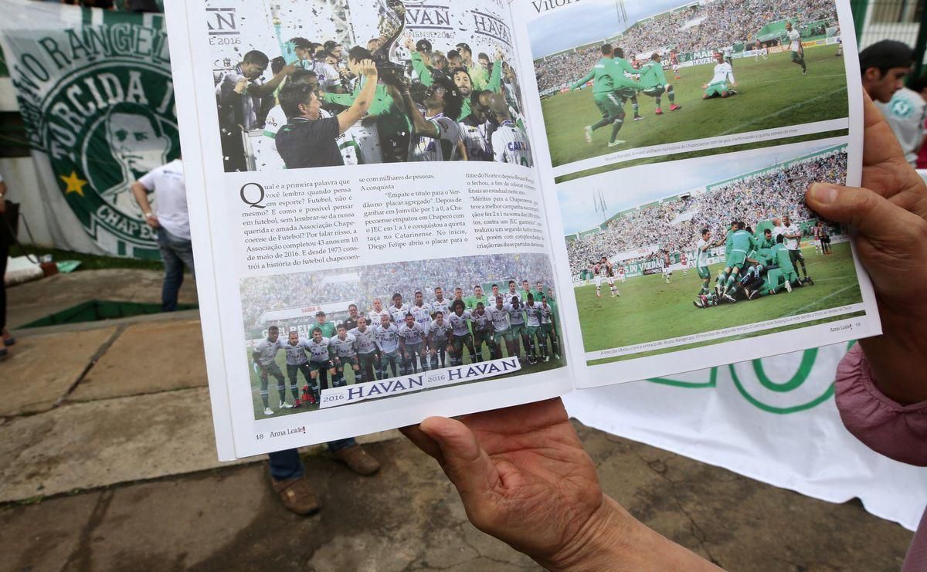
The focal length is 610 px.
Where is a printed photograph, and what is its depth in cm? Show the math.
Position in the image: (395, 326)
Edges: (246, 346), (555, 305)
Span in the image = sqrt((555 - 246)**2 + (346 - 305)**2) = 312 px
Real span ~ 17.3 cm
Depth = focal length * real span / span in the image = 610 * 17.3 / 312 = 33.8 cm
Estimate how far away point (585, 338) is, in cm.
38.9
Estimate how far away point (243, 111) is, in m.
0.336
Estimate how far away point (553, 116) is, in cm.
39.0
